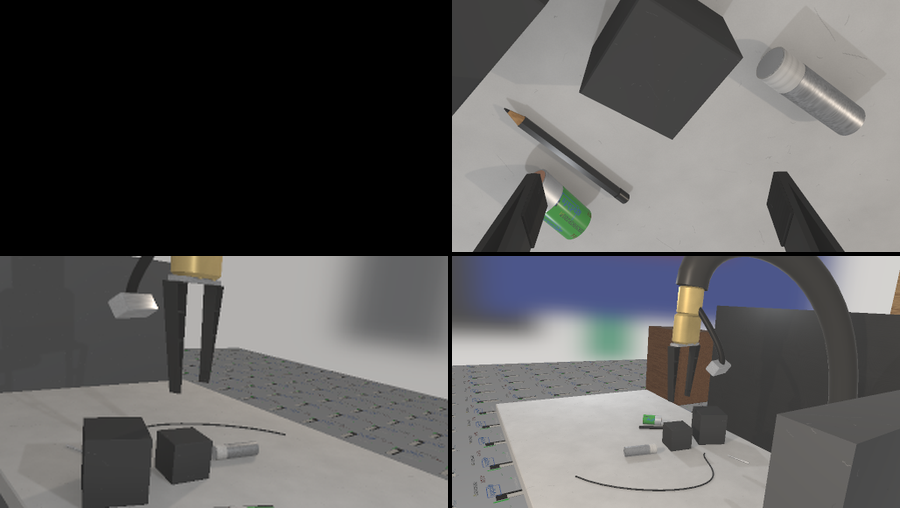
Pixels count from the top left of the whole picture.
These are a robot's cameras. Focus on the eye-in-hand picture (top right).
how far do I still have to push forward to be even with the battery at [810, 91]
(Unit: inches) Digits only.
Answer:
3.8
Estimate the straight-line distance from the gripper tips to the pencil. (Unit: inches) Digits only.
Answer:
5.7
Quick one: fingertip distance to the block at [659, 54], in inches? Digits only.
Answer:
2.5
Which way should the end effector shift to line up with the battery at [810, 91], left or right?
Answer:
right
